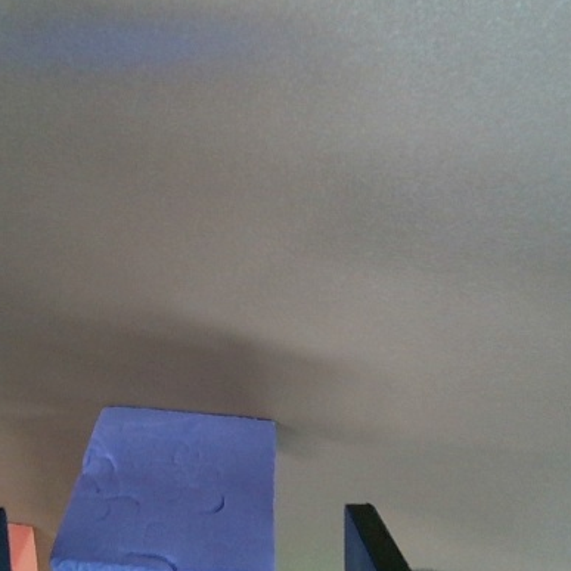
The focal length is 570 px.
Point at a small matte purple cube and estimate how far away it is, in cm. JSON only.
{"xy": [164, 545], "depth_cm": 14.4}
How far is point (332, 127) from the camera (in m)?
0.142
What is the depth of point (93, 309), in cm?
17.4
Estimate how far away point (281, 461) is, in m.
0.199
